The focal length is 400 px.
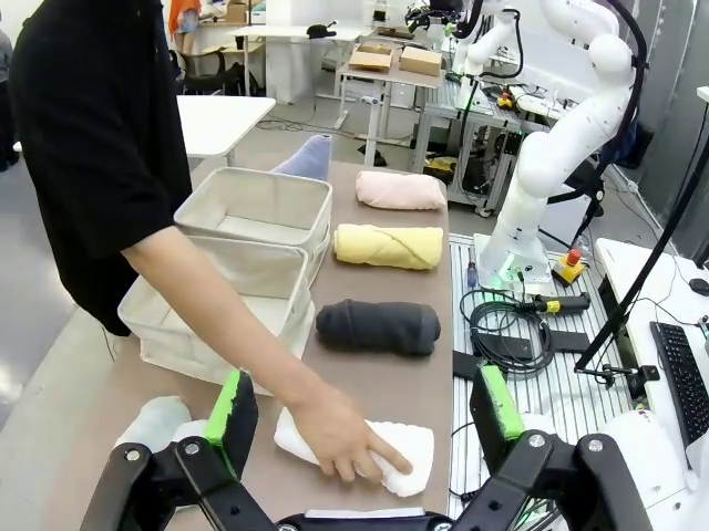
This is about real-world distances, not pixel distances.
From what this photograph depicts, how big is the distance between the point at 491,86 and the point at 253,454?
2736 millimetres

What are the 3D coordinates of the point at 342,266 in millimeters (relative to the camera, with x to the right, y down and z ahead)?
(-22, -9, 857)

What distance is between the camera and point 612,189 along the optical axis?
10.792 ft

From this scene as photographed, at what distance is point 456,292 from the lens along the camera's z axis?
103.0 centimetres

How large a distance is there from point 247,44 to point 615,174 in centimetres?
390.1

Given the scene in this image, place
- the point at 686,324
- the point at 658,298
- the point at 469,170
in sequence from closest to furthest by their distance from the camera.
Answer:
the point at 686,324 → the point at 658,298 → the point at 469,170

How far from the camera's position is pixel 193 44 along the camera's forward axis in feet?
10.602

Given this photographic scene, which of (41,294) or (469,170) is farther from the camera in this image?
(469,170)

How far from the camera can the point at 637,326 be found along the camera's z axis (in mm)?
883

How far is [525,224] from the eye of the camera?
96.6 cm

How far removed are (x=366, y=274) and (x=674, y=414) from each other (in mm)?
821

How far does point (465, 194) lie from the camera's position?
2626 mm

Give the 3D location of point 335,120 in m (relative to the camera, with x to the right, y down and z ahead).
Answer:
(-0.173, -1.448, 3.686)

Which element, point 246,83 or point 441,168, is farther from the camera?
point 246,83

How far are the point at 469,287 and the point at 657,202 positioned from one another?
3.214 meters

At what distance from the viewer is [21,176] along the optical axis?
2740 mm

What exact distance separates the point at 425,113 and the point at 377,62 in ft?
1.314

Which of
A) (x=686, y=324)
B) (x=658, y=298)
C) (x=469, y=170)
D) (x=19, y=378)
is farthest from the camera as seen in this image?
(x=469, y=170)

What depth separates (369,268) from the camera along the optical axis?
2.820ft

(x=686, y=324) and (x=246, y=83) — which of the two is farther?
(x=246, y=83)

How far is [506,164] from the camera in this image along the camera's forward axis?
234.6 cm

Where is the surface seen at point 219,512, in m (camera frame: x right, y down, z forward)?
(-0.030, 0.054, 0.075)

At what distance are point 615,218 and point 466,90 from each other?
1768 mm
